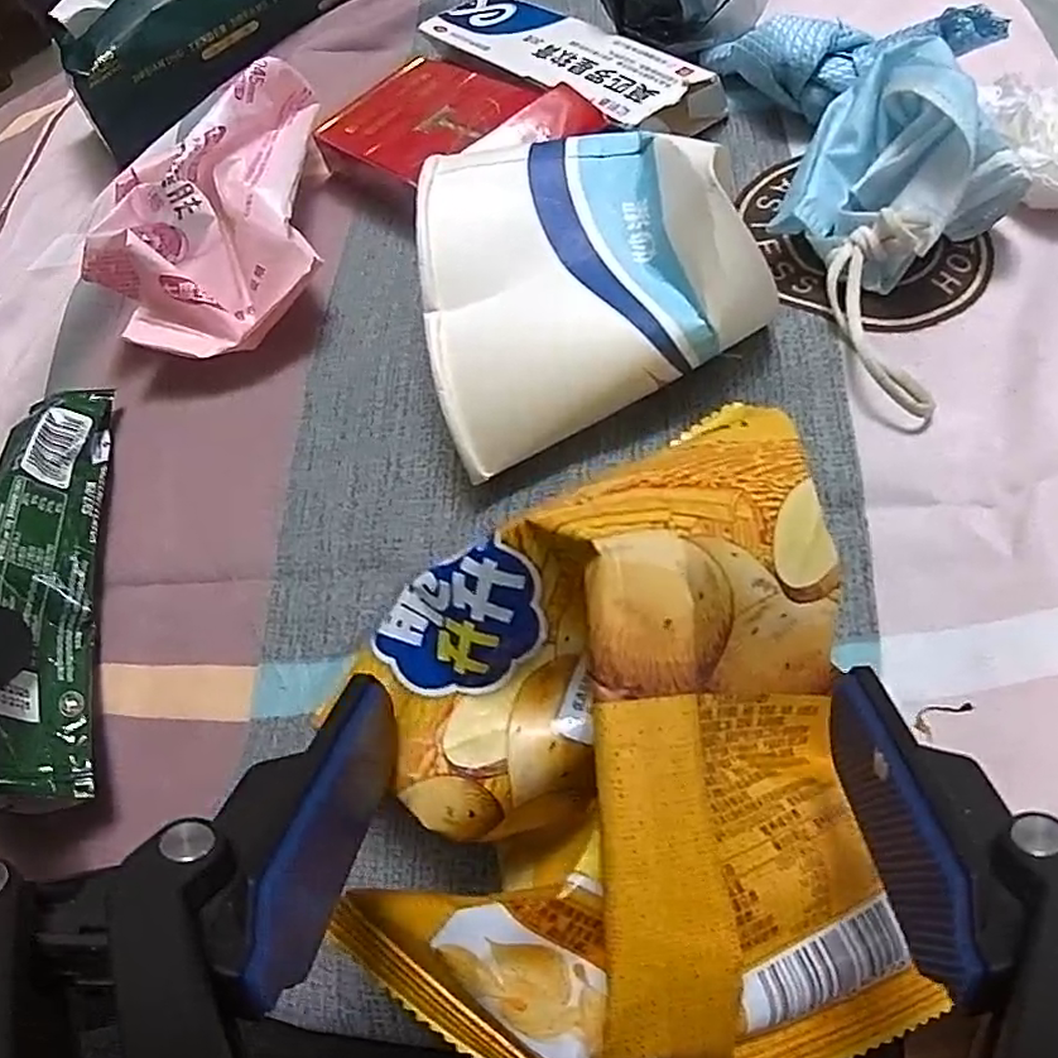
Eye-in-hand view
Q: i want the flattened white paper cup at (580, 285) where the pink bag at (213, 222) is. how far left/right, up/down and forward/back in camera terms? I need it in centimeters.
A: left: 12 cm, up: 4 cm and forward: 3 cm
Q: Horizontally in the photo, is the path from the crumpled yellow chip bag at (643, 740) to the pink bag at (213, 222) to the right or to the left?
A: left
Q: To reach where the crumpled yellow chip bag at (643, 740) sits, must the flattened white paper cup at (580, 285) move closer to the camera or farther from the camera?
A: closer
Q: to bring the crumpled yellow chip bag at (643, 740) to the white-and-blue box at (567, 52), closer to camera or farther from camera?
A: farther
Q: Toward which side of the frame must the blue face mask at (895, 172) be moved to get to the red box at (441, 128)? Say left or right.
A: left
Q: Is the flattened white paper cup at (580, 285) less than 14 cm wide? (Y/N)
A: Y
Q: Which way does the white-and-blue box at (567, 52) have to go in the picture to reach the flattened white paper cup at (580, 285)? Up or down?
A: down
